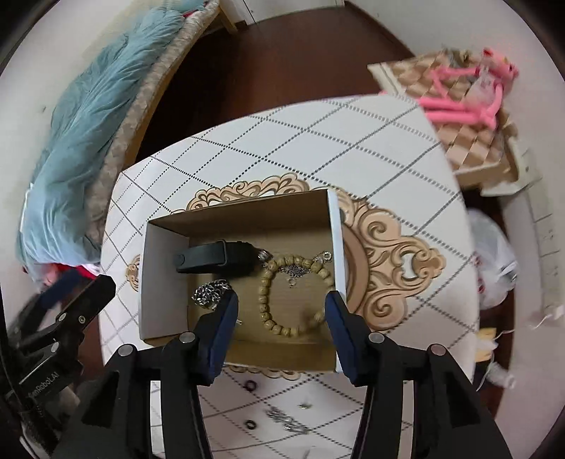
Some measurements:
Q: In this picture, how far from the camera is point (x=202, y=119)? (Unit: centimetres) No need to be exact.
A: 99 cm.
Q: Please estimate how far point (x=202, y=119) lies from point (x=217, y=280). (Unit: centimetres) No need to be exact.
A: 109 cm.
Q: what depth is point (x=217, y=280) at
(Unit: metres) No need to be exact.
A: 0.23 m.
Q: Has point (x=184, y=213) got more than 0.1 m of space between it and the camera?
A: Yes.
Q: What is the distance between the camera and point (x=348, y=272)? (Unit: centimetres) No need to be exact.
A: 19 cm.
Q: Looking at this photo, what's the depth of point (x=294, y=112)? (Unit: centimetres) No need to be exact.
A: 25 cm.
